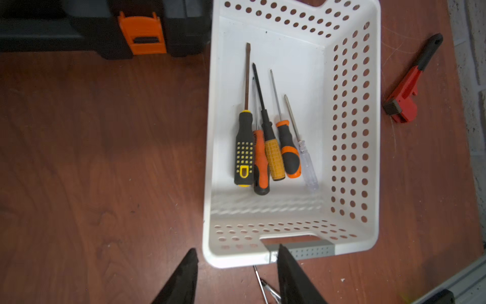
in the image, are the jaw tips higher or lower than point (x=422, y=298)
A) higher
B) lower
A
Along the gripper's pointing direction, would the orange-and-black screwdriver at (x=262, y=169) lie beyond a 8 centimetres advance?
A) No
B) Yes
B
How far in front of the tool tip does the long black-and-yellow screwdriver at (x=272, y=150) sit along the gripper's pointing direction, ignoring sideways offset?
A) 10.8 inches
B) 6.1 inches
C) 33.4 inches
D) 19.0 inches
B
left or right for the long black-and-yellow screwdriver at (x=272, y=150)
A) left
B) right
B
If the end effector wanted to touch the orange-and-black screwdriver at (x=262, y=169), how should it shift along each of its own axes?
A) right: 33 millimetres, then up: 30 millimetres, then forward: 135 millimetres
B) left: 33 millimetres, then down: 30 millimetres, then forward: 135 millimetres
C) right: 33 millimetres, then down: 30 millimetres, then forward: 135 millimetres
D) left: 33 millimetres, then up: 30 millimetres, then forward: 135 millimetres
C
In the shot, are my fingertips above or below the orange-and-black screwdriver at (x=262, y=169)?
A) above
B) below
B
